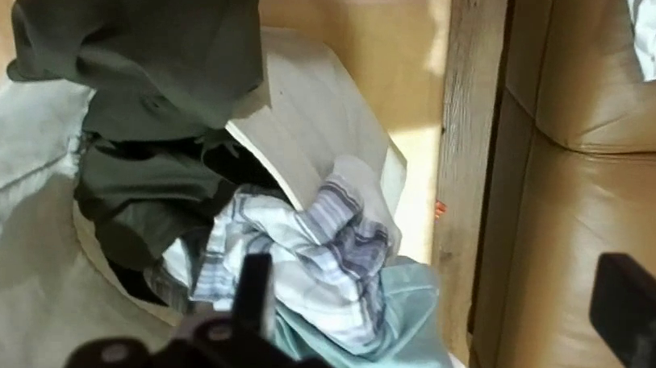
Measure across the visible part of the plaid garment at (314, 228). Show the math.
Actual span ≈ 12.9 cm
Edge pixels: (288, 308), (337, 158)
Span in the image = √((337 − 288)² + (308 − 158)²) = 158 px
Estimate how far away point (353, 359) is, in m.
0.46
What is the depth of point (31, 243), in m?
0.57
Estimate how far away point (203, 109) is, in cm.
38.1
